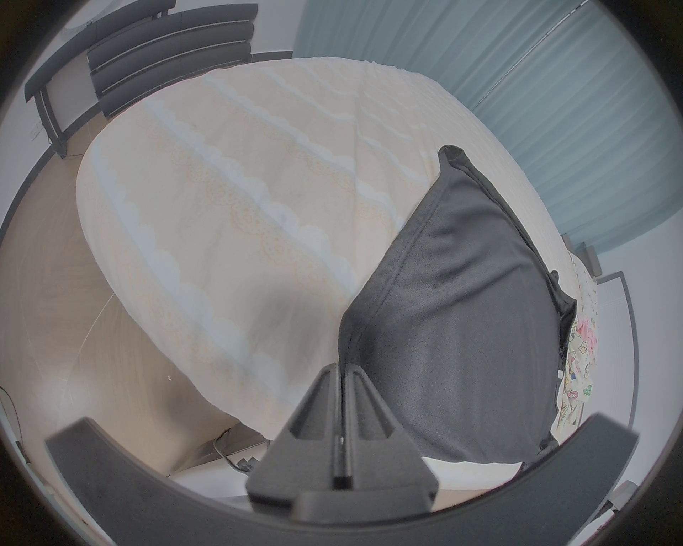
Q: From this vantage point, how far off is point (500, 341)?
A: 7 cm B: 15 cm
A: B
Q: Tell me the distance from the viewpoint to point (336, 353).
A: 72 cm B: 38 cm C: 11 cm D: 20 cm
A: C
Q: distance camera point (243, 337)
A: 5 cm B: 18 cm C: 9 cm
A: C
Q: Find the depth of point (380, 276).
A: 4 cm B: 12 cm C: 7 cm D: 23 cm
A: B
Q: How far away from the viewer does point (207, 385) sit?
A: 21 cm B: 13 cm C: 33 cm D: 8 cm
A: D
